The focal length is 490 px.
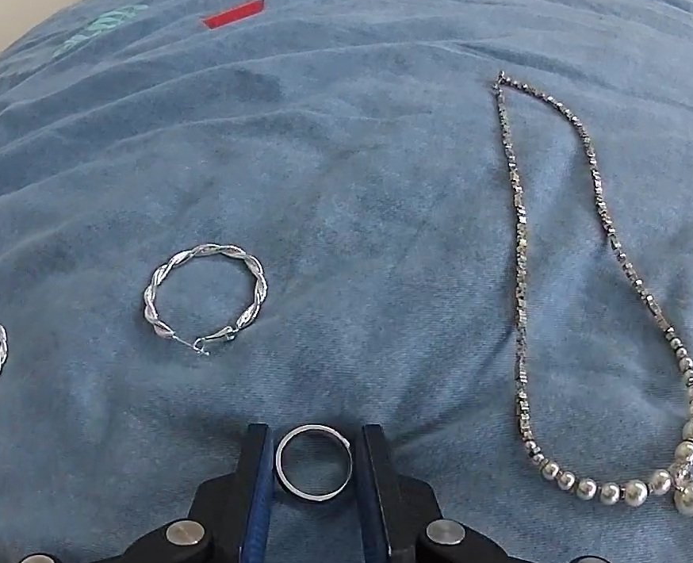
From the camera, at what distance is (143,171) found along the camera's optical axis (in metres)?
0.19

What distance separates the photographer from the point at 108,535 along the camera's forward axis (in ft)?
0.33

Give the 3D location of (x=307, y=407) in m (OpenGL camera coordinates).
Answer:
(-0.010, -0.031, -0.117)

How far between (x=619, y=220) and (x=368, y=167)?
8.9cm

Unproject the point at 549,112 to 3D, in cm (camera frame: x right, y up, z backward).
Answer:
(8.5, 7.2, -18.5)

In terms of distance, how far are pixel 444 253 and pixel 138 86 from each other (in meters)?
0.20

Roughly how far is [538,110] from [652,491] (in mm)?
153

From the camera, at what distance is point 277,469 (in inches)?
4.21

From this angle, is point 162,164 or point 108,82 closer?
point 162,164

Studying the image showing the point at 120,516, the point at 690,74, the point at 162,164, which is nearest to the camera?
the point at 120,516

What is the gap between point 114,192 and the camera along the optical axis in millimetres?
184

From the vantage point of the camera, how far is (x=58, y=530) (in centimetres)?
10.2

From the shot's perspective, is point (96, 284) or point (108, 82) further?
point (108, 82)

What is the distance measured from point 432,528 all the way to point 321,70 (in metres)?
0.21

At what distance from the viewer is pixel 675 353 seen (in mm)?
111

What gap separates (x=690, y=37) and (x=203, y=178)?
0.35 m

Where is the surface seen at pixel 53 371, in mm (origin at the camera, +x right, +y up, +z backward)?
(-93, -28, -134)

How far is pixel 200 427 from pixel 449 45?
214mm

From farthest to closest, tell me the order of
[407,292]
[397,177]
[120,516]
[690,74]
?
[690,74]
[397,177]
[407,292]
[120,516]

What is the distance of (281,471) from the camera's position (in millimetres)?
107

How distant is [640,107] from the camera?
0.19 m

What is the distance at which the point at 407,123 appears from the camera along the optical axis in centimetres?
18.5
